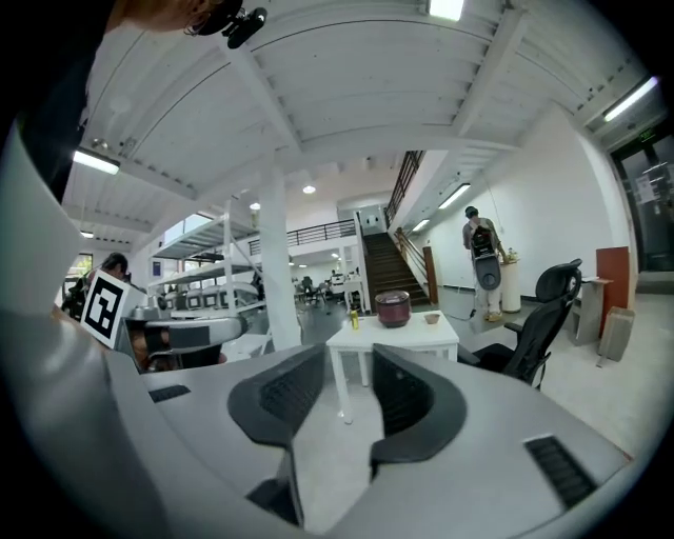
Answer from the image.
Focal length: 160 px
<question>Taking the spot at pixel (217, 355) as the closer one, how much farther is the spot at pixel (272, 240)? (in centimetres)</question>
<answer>144 cm.</answer>
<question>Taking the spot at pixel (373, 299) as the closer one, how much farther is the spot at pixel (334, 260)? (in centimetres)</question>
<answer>452 cm.</answer>
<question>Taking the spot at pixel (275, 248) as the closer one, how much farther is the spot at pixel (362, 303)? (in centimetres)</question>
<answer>194 cm.</answer>
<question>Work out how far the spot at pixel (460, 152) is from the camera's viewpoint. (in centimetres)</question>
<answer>162 cm.</answer>
